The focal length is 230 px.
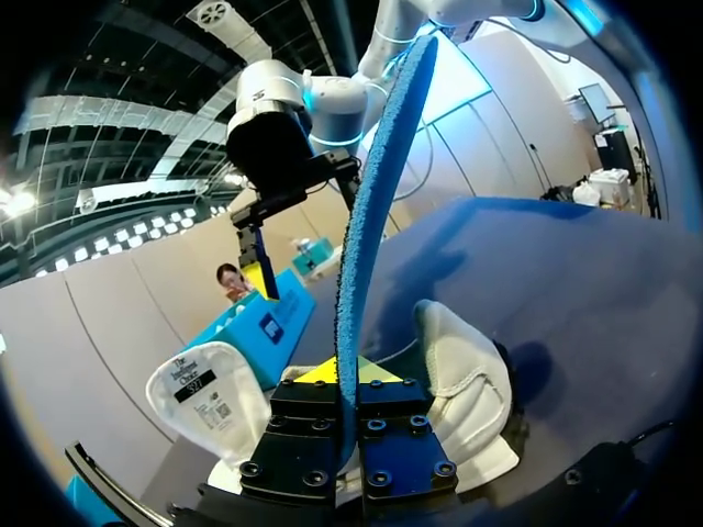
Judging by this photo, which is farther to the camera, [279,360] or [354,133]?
[279,360]

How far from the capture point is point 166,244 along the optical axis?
1799 mm

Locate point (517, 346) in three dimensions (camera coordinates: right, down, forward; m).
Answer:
(0.157, 0.073, 0.167)

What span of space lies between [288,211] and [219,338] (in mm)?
2281

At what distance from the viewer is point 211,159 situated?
472.8 centimetres

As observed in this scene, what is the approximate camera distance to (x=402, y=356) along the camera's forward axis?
0.877 ft

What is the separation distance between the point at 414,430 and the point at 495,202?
649 mm

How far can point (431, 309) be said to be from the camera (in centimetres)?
10.3

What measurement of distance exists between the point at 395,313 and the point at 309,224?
221.2 centimetres

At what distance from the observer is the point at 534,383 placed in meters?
0.122

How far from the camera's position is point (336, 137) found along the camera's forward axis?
0.329m

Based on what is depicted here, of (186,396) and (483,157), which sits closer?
(186,396)

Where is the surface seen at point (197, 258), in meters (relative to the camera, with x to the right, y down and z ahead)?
(-1.600, -0.107, 2.064)

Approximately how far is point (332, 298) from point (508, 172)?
2044 millimetres

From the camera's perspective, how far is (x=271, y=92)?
0.203 meters

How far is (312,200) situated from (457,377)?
243.2 centimetres

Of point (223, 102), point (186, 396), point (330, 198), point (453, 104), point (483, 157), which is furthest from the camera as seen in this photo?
point (223, 102)

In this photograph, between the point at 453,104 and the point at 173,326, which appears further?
the point at 173,326

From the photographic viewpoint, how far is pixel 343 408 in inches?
3.14

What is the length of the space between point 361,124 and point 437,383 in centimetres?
37.3

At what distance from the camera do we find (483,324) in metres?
0.224

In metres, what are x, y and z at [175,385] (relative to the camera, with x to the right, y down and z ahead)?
(-0.117, 0.078, 0.108)

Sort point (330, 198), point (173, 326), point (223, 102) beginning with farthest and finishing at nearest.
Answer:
1. point (223, 102)
2. point (330, 198)
3. point (173, 326)
